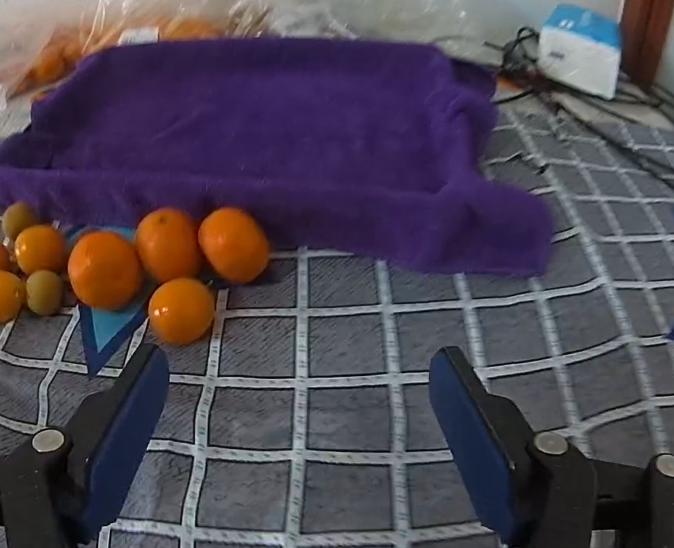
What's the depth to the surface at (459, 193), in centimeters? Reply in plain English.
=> The depth is 22.6cm.
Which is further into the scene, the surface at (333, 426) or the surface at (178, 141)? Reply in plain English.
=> It would be the surface at (178, 141).
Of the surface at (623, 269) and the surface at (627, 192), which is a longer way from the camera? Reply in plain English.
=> The surface at (627, 192) is more distant.
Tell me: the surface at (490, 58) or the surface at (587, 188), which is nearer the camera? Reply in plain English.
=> Closer: the surface at (587, 188)
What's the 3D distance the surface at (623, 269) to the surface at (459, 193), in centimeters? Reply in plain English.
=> Somewhere around 11.9cm.
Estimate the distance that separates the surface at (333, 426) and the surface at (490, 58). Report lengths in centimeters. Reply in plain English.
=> About 40.0cm, straight-line.
